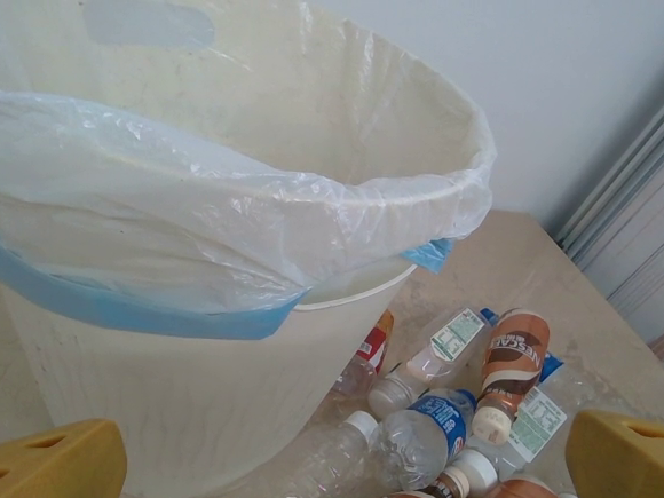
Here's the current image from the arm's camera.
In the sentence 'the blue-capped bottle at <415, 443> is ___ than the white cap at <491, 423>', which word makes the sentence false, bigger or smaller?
Smaller.
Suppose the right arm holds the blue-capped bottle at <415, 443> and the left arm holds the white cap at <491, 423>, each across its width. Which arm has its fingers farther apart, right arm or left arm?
Right arm.
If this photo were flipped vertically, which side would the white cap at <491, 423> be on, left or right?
Right.
